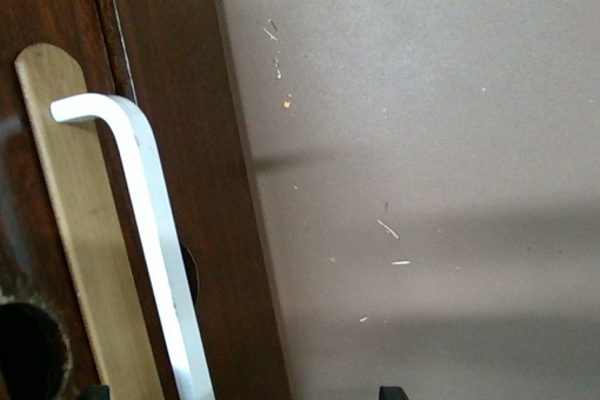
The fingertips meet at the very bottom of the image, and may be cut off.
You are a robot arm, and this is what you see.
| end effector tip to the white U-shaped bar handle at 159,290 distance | 0.050 m |
